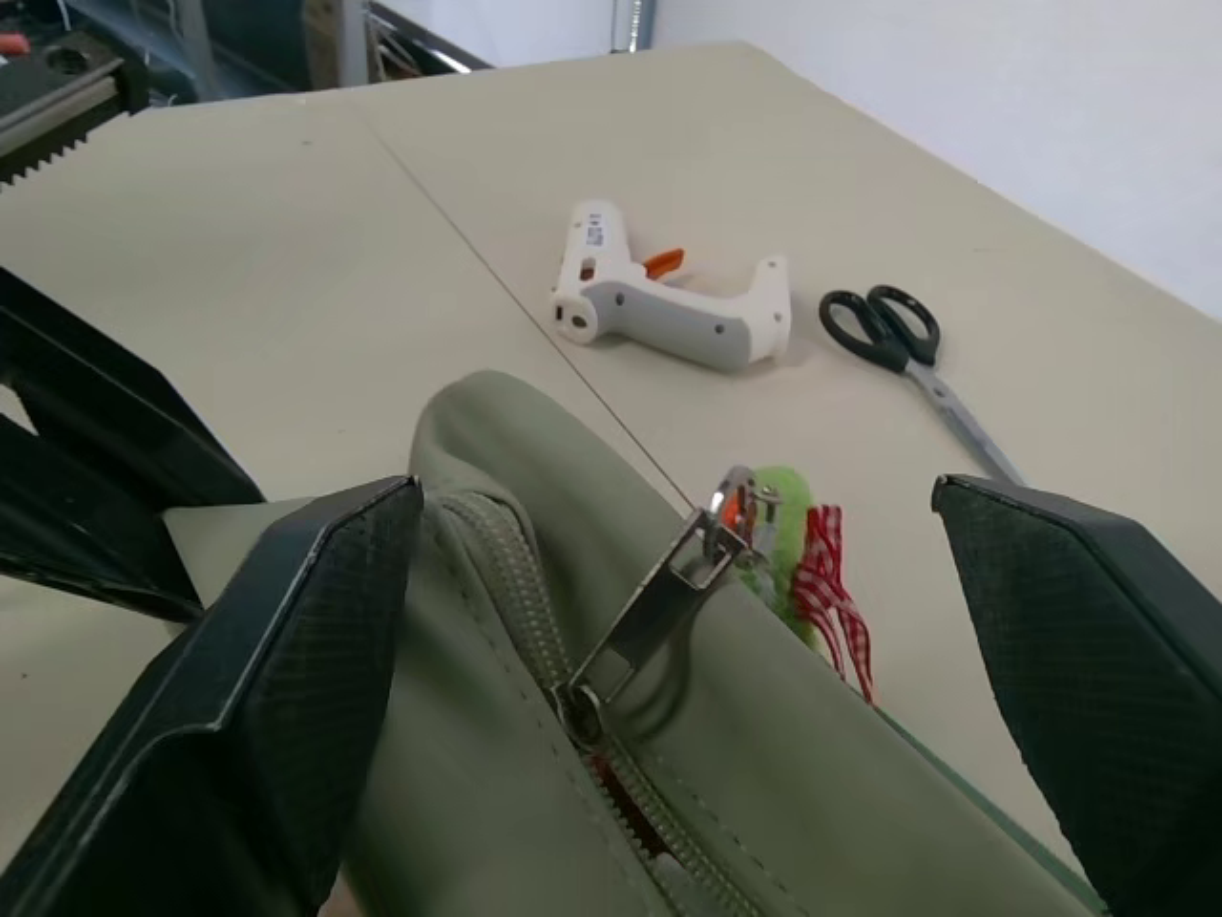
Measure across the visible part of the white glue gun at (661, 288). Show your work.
Physical size ≈ 12.4 cm
Edges: (562, 265), (789, 318)
Size in the image = √((789 − 562)² + (318 − 265)²) = 233 px
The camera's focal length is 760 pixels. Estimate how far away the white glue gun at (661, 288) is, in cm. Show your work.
Depth = focal length × physical size / size in the image = 760 × 12.4 / 233 = 40.4 cm
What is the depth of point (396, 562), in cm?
9.2
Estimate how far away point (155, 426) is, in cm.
12.1
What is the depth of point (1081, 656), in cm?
7.1
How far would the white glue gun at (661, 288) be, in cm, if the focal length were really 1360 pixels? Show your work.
Depth = focal length × physical size / size in the image = 1360 × 12.4 / 233 = 72.4 cm
